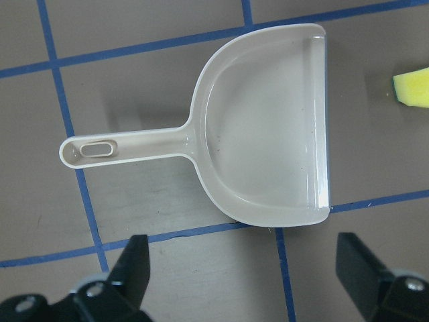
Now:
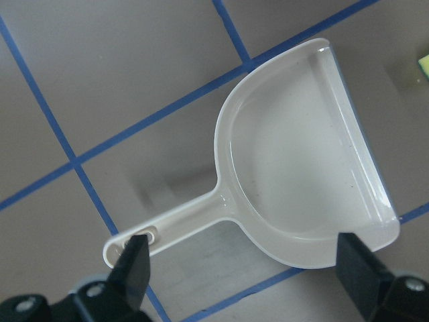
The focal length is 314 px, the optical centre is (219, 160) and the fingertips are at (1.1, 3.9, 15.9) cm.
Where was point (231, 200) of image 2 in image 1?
[193, 142]
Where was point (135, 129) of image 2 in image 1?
[124, 52]
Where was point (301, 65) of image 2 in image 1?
[295, 45]
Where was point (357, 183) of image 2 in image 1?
[307, 167]
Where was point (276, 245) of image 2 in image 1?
[220, 197]
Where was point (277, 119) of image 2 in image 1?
[258, 86]
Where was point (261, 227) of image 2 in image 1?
[212, 178]
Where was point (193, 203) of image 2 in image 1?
[158, 132]
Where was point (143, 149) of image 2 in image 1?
[126, 73]
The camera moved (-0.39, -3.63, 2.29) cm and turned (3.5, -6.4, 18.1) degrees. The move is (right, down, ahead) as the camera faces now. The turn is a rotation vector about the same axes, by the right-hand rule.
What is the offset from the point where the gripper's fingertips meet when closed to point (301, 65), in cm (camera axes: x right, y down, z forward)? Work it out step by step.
Same point in image 1: (295, 45)
Lens distortion: small
With the camera's turn undone = (295, 45) rotated by (-3.5, 6.4, -18.1) degrees = (293, 40)
Shift in y = 40 - 65 = -25 px
Pixels from centre = 40 - 160 = -120 px
Depth = (focal length * move down - pixels from centre * move ahead) / shift = (314 * (-3.63) - (-120) * 2.29) / (-25) = (-1139.82 - (-274.8)) / (-25) = -865.02 / (-25) = 34.6 cm
Right of the camera = (x - centre x) * depth / focal length = (301 - 219) * 34.6 / 314 = 9.0 cm
Down from the camera = (y - centre y) * depth / focal length = (65 - 160) * 34.6 / 314 = -10.5 cm
From the fingertips = (right, down, depth) - fingertips = (9.0, -10.5, 34.6) - (1.1, 3.9, 15.9) = (7.9, -14.4, 18.7) cm
Between the fingers? no
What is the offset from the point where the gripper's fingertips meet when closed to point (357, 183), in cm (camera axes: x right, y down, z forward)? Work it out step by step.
Same point in image 1: (307, 167)
Lens distortion: small
With the camera's turn undone = (307, 167) rotated by (-3.5, 6.4, -18.1) degrees = (346, 152)
Shift in y = 152 - 183 = -31 px
Pixels from centre = 152 - 160 = -8 px
Depth = (focal length * move down - pixels from centre * move ahead) / shift = (314 * (-3.63) - (-8) * 2.29) / (-31) = (-1139.82 - (-18.32)) / (-31) = -1121.5 / (-31) = 36.2 cm
Right of the camera = (x - centre x) * depth / focal length = (357 - 219) * 36.2 / 314 = 15.9 cm
Down from the camera = (y - centre y) * depth / focal length = (183 - 160) * 36.2 / 314 = 2.7 cm
From the fingertips = (right, down, depth) - fingertips = (15.9, 2.7, 36.2) - (1.1, 3.9, 15.9) = (14.8, -1.2, 20.3) cm
Between the fingers? no
